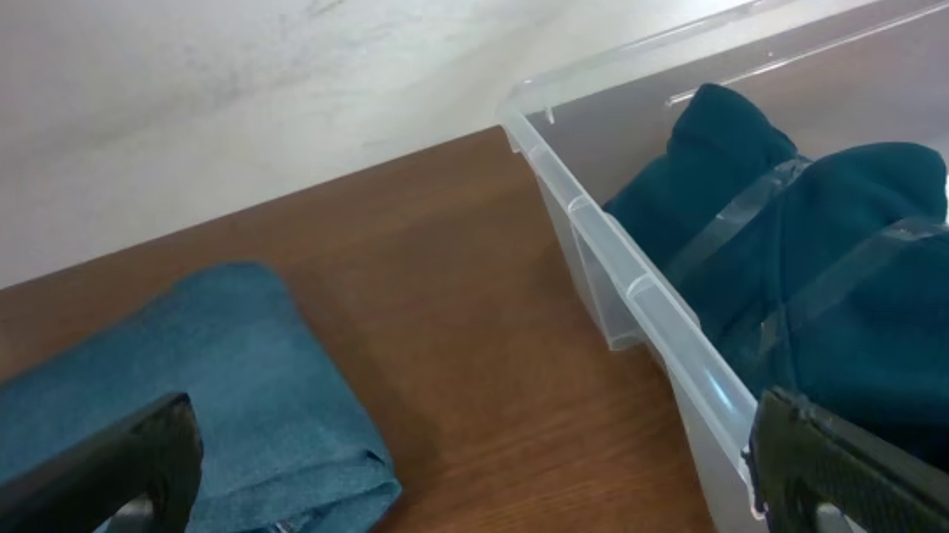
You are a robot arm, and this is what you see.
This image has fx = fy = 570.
Right or left — which way should the gripper go to back away from the container located at x=886, y=53?
=> left
which direction does the container located at x=886, y=53 need to be dragged to reach the blue cloth located at x=216, y=342, right or left?
=> left
Avoiding the container located at x=886, y=53: gripper up or down in frame?
=> down
